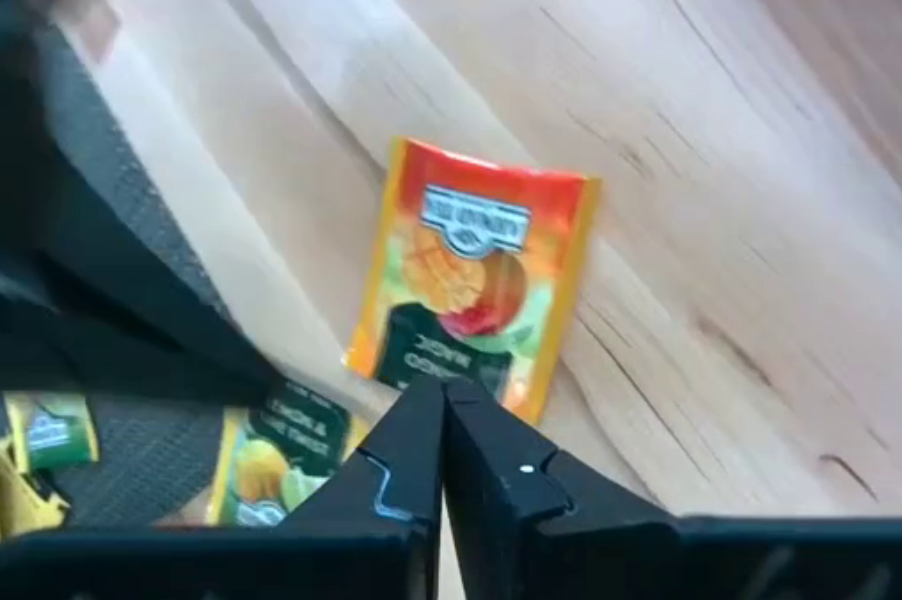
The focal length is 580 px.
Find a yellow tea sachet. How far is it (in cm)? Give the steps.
Location: (487, 222)
Opposite edges: (373, 257), (572, 303)
Span in the image = sqrt((572 - 373)**2 + (303 - 257)**2) = 204 px
Physical span ~ 6.5 cm
Depth = focal length * physical span / span in the image = 580 * 6.5 / 204 = 18.5 cm
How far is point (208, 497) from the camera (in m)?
0.240
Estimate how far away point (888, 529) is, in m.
0.035
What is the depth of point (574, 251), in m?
0.158
